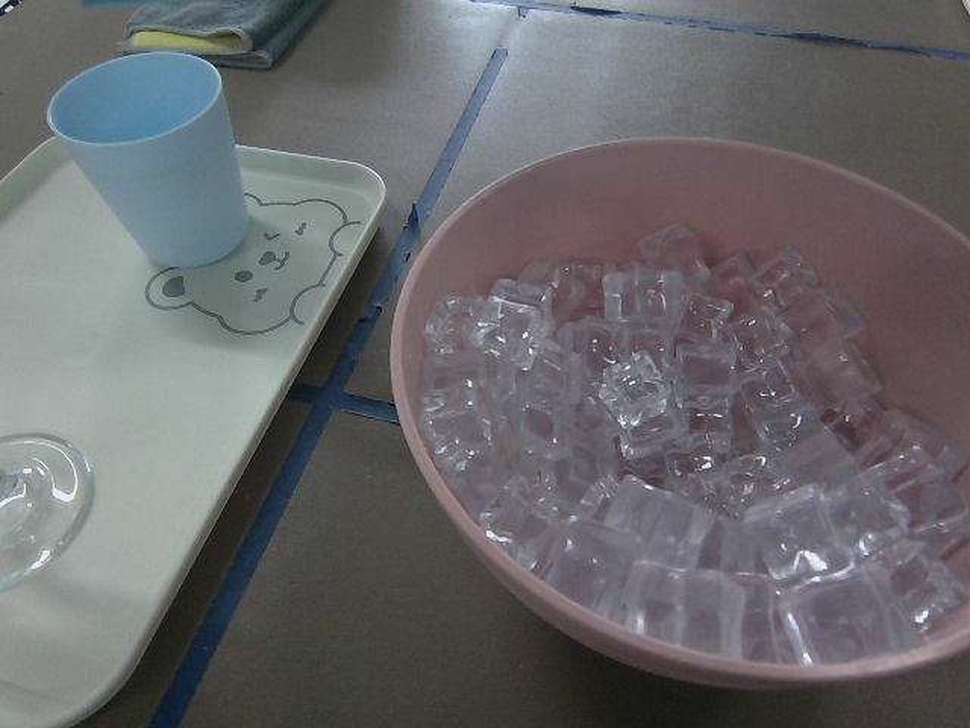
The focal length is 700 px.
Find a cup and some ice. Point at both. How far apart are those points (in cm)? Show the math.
Cup: at (150, 161), depth ≈ 31.3 cm
Ice: at (681, 442), depth ≈ 25.0 cm
Gap across the image ≈ 24.8 cm
Depth gap = 31.3 − 25.0 = 6.3 cm
Distance = √(gap across the image² + depth gap²) = √(24.8² + 6.3²) = 25.6 cm
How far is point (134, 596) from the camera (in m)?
0.261
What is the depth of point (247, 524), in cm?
28.1
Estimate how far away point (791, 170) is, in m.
0.268
